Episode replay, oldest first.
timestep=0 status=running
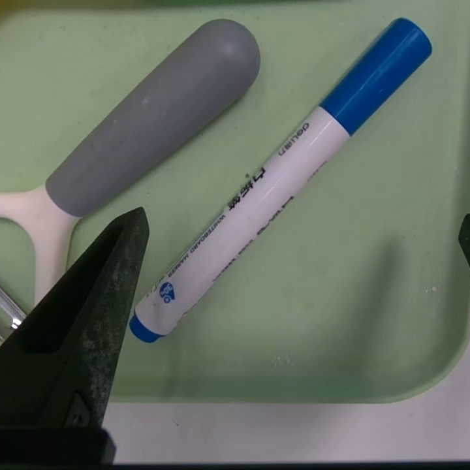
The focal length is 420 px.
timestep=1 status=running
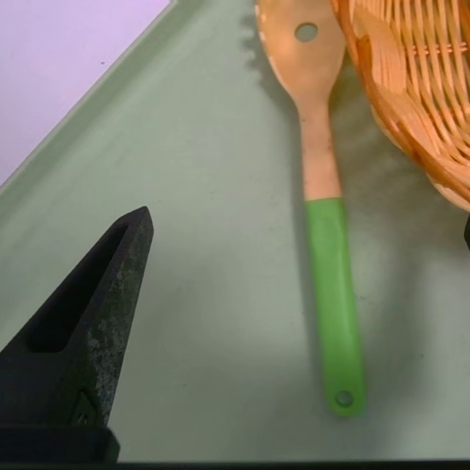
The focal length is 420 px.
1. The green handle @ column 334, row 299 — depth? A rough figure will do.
148 mm.
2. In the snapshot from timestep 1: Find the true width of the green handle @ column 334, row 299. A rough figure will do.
14 mm.
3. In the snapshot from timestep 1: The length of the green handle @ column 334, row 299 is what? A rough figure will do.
77 mm.
